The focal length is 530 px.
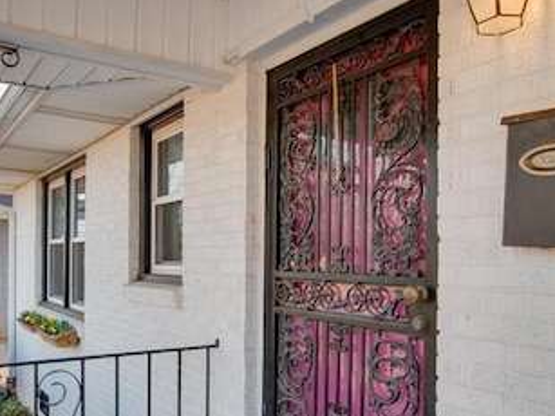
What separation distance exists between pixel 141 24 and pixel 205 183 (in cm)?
88

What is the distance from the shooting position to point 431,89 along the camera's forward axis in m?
1.96

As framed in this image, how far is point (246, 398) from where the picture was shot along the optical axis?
260cm

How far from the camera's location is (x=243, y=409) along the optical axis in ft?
8.52

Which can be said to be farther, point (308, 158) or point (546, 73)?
point (308, 158)

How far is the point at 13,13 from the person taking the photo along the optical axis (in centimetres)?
224

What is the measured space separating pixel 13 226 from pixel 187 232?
5733 millimetres

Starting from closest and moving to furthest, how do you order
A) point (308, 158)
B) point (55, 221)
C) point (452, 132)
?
point (452, 132), point (308, 158), point (55, 221)

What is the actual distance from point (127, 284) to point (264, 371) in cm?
167

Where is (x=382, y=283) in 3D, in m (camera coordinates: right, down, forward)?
(0.39, 0.30, 2.06)

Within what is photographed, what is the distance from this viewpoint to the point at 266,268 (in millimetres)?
2646

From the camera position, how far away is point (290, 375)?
8.19 feet

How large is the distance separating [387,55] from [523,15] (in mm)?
623

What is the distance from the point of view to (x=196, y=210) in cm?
309

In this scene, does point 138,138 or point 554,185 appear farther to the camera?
point 138,138

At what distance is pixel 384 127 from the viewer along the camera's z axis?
215 centimetres

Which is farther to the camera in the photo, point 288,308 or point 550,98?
point 288,308

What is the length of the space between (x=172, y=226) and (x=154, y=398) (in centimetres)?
122

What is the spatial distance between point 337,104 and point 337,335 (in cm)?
99

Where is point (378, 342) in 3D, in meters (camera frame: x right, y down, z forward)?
(0.39, 0.53, 2.08)

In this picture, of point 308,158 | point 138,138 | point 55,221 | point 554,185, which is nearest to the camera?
point 554,185

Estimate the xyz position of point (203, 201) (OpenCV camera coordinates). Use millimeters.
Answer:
(-432, -26, 3026)

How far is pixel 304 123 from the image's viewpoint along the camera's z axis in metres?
2.56
